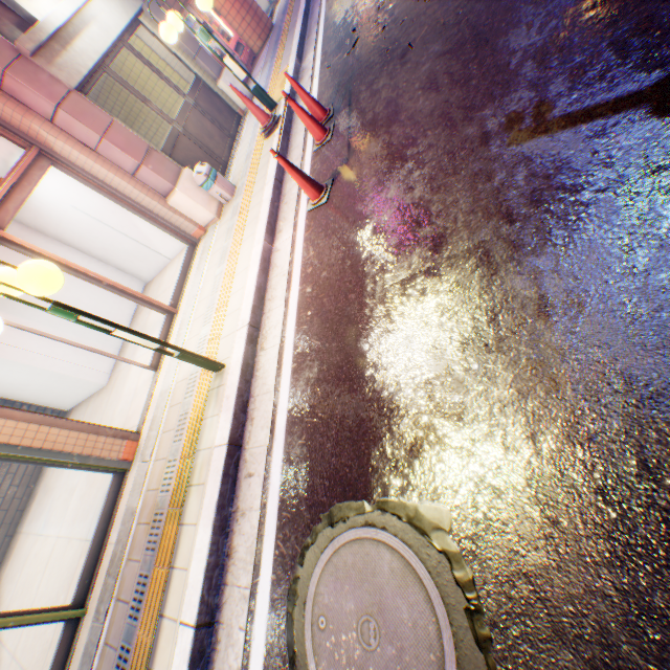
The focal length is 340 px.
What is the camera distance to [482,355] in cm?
211

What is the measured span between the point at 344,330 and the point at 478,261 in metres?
1.26

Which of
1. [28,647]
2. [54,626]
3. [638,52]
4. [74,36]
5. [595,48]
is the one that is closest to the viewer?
[638,52]

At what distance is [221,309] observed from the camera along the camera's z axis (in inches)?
184

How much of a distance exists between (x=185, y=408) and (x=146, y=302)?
2.42m

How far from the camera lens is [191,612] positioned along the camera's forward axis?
2678 millimetres

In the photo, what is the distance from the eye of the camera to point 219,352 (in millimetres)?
4199

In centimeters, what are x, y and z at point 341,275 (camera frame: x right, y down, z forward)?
(7, -61, 345)

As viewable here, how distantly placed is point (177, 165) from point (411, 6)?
4528 millimetres

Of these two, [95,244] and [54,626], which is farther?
[95,244]

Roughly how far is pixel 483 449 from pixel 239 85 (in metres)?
10.1

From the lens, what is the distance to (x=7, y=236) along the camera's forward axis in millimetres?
4434

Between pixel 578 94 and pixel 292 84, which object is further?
pixel 292 84

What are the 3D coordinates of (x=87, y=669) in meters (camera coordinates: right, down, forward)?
(-2.47, 3.34, 3.35)

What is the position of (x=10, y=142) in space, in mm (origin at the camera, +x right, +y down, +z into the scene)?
(-5304, -3145, 5484)

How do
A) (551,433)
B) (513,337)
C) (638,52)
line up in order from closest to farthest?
(551,433), (513,337), (638,52)

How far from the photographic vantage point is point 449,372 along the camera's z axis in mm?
2217

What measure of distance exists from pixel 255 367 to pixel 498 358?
2619mm

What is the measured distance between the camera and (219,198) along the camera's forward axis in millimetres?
6414

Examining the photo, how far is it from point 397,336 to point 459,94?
8.49 feet

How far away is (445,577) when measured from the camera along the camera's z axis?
69.8 inches

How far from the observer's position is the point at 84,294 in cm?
743

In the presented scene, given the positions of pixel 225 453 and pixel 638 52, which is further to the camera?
pixel 225 453
